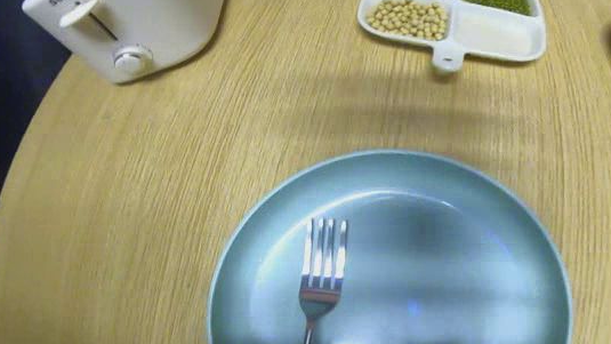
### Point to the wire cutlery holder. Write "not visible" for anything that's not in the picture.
not visible

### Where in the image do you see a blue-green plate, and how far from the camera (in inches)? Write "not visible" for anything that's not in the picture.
472,280, 7.5 inches

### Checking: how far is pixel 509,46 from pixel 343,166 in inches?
7.5 inches

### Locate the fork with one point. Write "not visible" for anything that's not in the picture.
308,337

